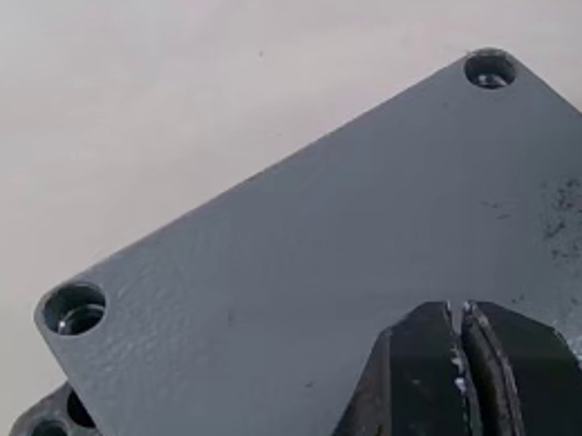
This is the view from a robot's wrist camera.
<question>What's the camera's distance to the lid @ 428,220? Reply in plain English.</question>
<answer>Maybe 0.120 m.</answer>
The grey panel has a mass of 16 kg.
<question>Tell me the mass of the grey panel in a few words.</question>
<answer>16 kg</answer>
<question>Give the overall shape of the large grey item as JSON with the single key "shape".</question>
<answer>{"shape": "rectangular"}</answer>
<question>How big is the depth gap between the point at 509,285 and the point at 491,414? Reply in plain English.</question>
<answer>Just about 0.038 m.</answer>
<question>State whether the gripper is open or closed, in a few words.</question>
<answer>Closed, or very nearly so</answer>
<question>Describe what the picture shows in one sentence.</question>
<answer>Dark gripper fingers are over a flat grey panel with round recessed holes at its corners, set against a pale surface.</answer>
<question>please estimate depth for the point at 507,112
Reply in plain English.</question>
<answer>Somewhere near 0.133 m.</answer>
